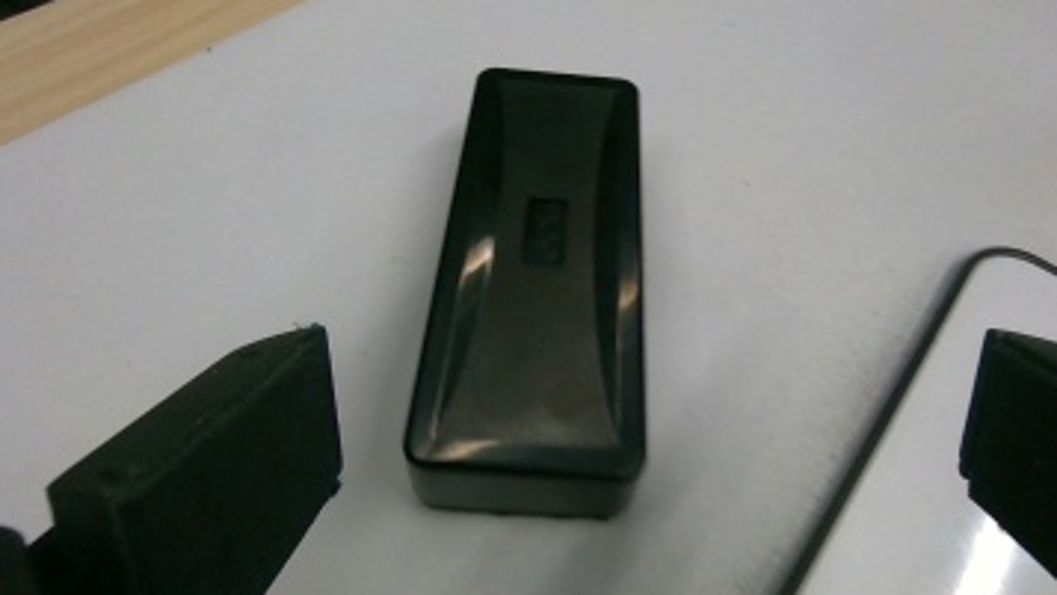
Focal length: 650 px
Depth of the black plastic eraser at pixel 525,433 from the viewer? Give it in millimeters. around 131 mm
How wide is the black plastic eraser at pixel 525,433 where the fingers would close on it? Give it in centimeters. around 4.7 cm
